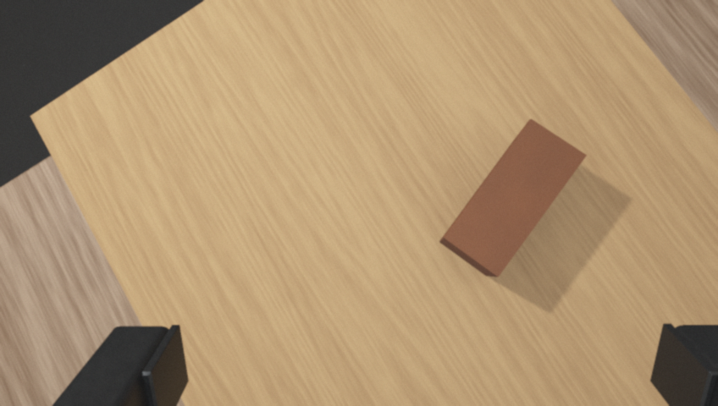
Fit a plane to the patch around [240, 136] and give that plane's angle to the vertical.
90 degrees
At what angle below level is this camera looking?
80 degrees
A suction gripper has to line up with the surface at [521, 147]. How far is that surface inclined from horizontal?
0 degrees
